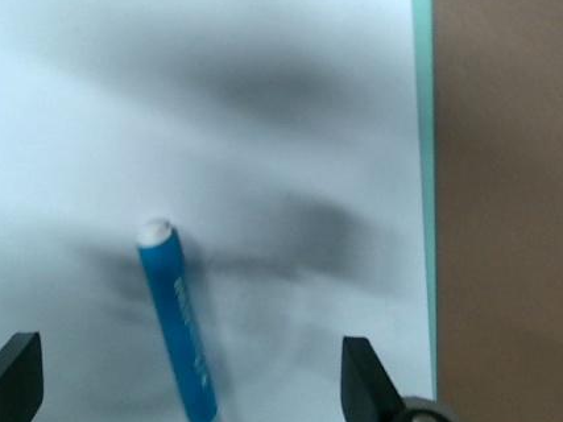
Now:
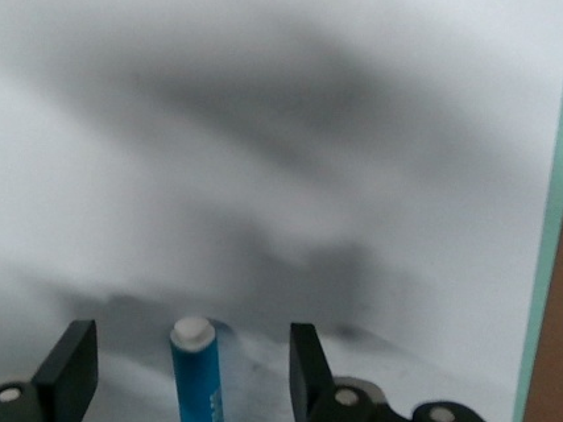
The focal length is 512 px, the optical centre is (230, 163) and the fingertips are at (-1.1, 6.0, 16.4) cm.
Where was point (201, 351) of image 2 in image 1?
[160, 245]
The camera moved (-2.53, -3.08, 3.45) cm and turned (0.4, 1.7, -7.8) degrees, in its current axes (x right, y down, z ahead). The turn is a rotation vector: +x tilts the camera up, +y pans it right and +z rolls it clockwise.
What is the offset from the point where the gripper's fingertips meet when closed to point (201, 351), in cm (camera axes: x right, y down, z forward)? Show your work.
Same point in image 1: (160, 245)
Lens distortion: small
Without the rotation = (160, 245) rotated by (-0.4, -1.7, 7.8) degrees = (134, 238)
Shift in y = 238 − 351 = -113 px
Pixels from centre = 238 − 163 = 75 px
Depth = (focal length × move down − pixels from centre × move ahead) / shift = (512 × (-3.08) − 75 × 3.45) / (-113) = (-1576.96 − 258.75) / (-113) = -1835.71 / (-113) = 16.2 cm
Right of the camera = (x − centre x) × depth / focal length = (201 − 230) × 16.2 / 512 = -0.9 cm
Down from the camera = (y − centre y) × depth / focal length = (351 − 163) × 16.2 / 512 = 5.9 cm
From the fingertips = (right, down, depth) − fingertips = (-0.9, 5.9, 16.2) − (-1.1, 6.0, 16.4) = (0.2, -0.1, -0.2) cm
Between the fingers? yes
